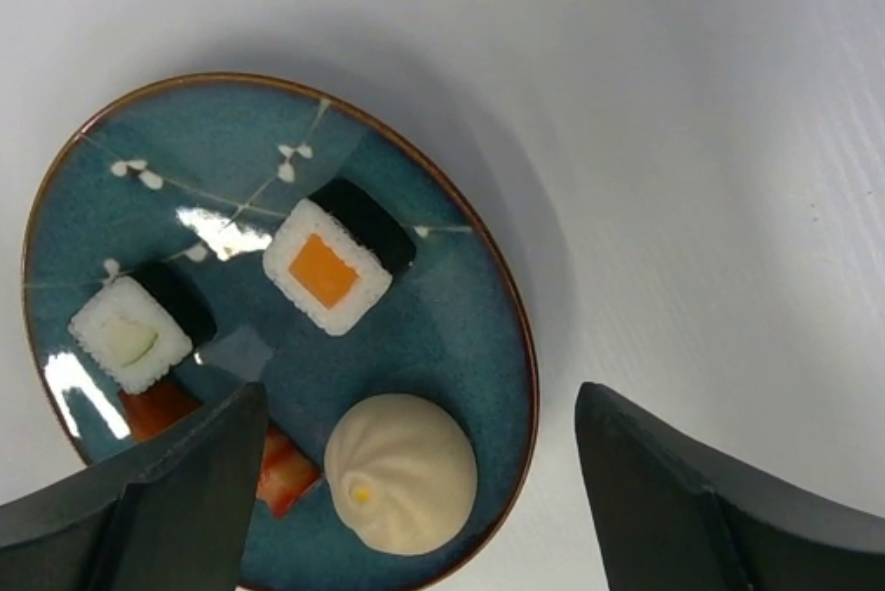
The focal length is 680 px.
<question>Panning which way, left or right, would be sensible if you want the dark teal plate at pixel (236, 147) centred in the shot?</question>
<answer>Left.</answer>
<question>If the dark teal plate at pixel (236, 147) were knocked straight sideways toward the closer of the photo's left and right edges, which edge would it head for, left or right?</question>
<answer>Left.</answer>
